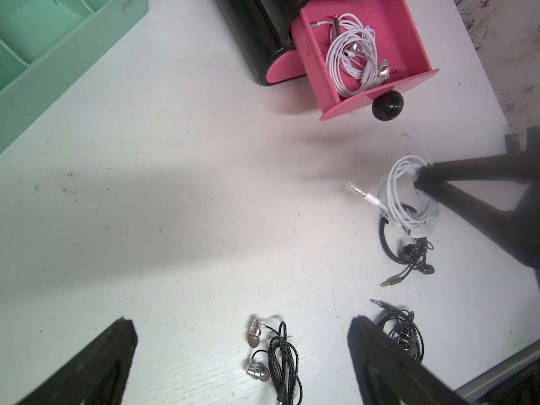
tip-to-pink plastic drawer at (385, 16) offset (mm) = right by 185, up by 155, forward by 300
